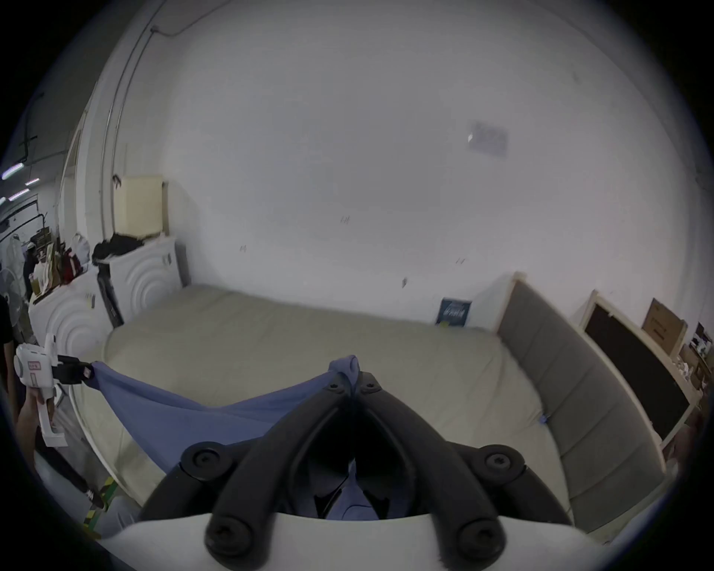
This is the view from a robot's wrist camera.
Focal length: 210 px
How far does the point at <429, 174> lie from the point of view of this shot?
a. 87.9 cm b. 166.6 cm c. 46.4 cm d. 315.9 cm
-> a
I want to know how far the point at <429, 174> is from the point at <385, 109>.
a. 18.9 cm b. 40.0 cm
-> b
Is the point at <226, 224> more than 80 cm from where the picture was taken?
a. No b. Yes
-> b
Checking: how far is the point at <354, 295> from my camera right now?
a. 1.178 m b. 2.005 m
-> a
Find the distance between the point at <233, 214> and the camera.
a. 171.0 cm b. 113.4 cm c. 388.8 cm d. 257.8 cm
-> b
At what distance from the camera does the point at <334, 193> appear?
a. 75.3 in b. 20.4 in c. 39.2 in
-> c
